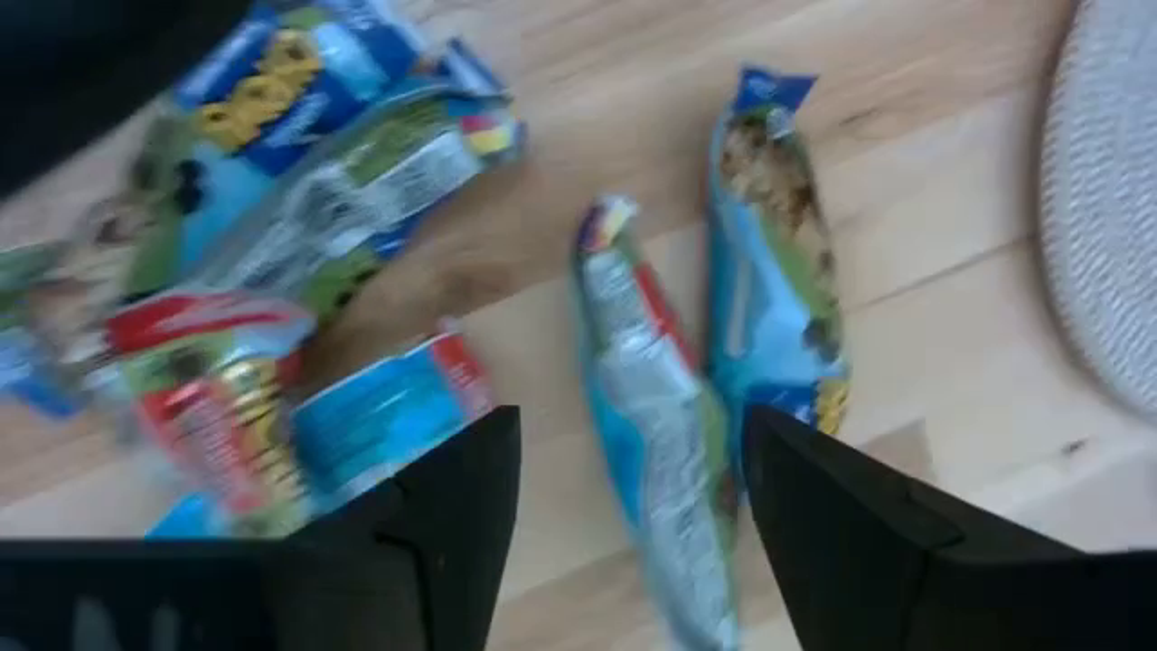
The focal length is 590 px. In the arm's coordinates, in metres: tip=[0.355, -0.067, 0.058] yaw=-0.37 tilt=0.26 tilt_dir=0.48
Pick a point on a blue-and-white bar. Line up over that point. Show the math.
Blue-and-white bar: pixel (646, 425)
Spot straight below the gripper: (598, 383)
Error right in the picture ≈ 0.012 m
Error up in the picture ≈ -0.011 m
Picture right, in the arm's axes = (cos(yaw), sin(yaw)) = (cos(-0.37), sin(-0.37)) = (0.932, -0.362)
Picture up, in the arm's axes = (-sin(yaw), cos(yaw)) = (0.362, 0.932)
Move = error right × picture right + error up × picture up = 0.012 × (0.932, -0.362) + (-0.011) × (0.362, 0.932) = (0.007, -0.015) m
New position = tip + move = (0.355, -0.067) + (0.007, -0.015) = (0.362, -0.082) m
Length of the move = √(0.007² + (-0.015)²) = 0.017 m
Lined up already (within 0.02 m)? 0.017 < 0.02, so yes
